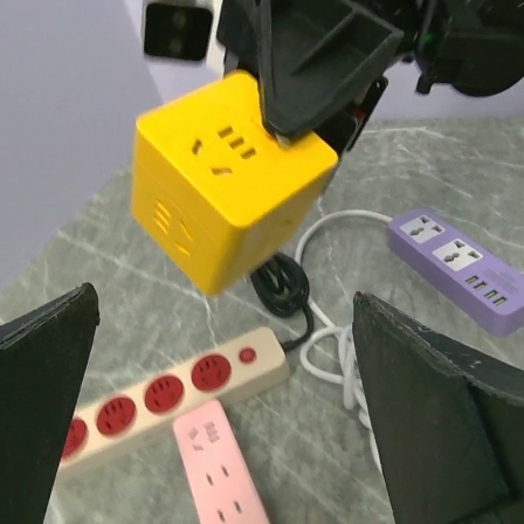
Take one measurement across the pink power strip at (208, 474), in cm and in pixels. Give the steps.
Actual size ≈ 4.5 cm
Edges: (189, 482), (244, 460)
Size in pixels = √((244 − 189)² + (482 − 460)²) = 59 px
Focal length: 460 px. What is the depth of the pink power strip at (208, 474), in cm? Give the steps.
Distance = focal length × actual size ÷ size in pixels = 460 × 4.5 ÷ 59 = 35.1 cm
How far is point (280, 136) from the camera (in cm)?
17.2
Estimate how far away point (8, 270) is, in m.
0.64
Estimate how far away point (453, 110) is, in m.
0.69
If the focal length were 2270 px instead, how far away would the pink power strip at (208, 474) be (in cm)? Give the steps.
Distance = focal length × actual size ÷ size in pixels = 2270 × 4.5 ÷ 59 = 173.1 cm
